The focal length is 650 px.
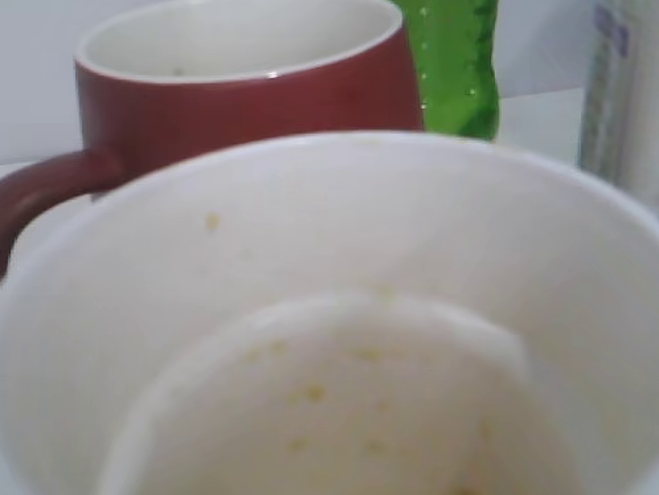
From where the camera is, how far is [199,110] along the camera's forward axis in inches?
4.75

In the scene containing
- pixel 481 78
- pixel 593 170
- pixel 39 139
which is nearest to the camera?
pixel 593 170

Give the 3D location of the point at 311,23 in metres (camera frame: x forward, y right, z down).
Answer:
(0.175, -0.005, -0.062)

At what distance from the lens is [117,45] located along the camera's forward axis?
0.159 m

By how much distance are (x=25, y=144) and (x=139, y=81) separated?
0.661ft

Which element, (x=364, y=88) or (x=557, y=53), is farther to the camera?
(x=557, y=53)

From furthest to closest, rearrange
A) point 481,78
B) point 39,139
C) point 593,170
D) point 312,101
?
point 39,139 > point 481,78 > point 593,170 > point 312,101

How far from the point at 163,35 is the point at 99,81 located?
50 mm

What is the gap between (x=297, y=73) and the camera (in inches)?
4.75

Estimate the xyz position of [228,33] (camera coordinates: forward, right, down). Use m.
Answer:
(0.180, -0.028, -0.060)

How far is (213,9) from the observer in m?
0.178

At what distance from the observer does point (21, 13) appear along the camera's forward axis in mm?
267

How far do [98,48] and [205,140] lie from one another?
5.0cm

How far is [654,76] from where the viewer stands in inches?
5.53

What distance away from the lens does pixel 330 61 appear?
124mm

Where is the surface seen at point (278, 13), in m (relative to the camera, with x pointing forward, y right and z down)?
(0.179, -0.014, -0.065)

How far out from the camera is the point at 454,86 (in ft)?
0.694

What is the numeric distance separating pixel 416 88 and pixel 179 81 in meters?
0.056

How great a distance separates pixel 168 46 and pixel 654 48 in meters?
0.118

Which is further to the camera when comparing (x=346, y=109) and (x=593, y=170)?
(x=593, y=170)

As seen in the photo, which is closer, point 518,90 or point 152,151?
point 152,151

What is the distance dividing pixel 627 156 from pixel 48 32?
0.234 m

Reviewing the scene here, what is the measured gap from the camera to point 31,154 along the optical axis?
297mm
